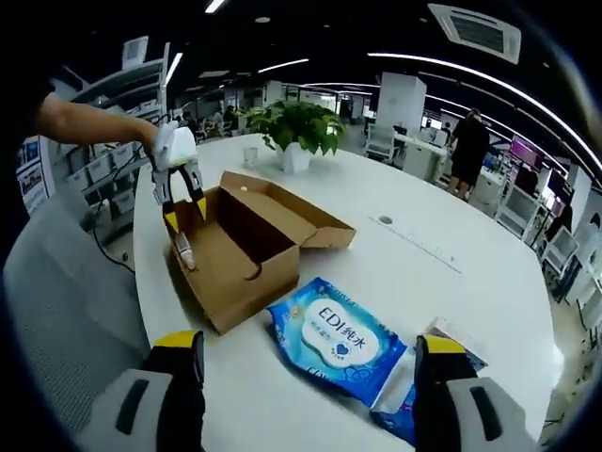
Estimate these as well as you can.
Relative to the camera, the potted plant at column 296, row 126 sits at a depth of 62.0 cm.
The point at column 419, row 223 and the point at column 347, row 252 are 28.7 cm apart.
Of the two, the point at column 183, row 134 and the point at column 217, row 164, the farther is the point at column 217, row 164.
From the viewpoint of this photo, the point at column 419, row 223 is 52.8 cm away.
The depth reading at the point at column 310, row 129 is 63.6 cm.
